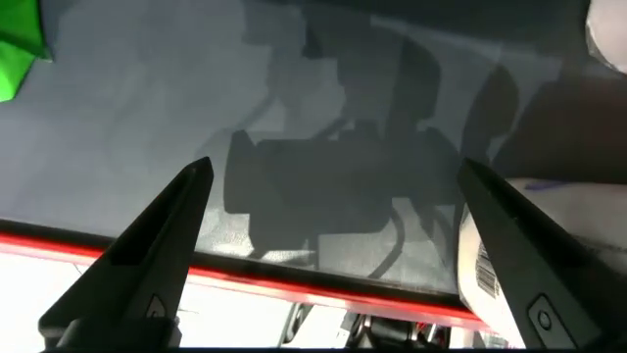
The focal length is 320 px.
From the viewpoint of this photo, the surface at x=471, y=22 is 16.6 centimeters away.
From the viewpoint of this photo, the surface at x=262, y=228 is 16.3 centimeters away.
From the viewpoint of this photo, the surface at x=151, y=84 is 15.8 centimeters away.
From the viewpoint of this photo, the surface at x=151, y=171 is 15.9 centimeters away.
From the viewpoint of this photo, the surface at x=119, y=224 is 15.9 centimeters away.
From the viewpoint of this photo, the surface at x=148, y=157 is 15.9 centimeters away.
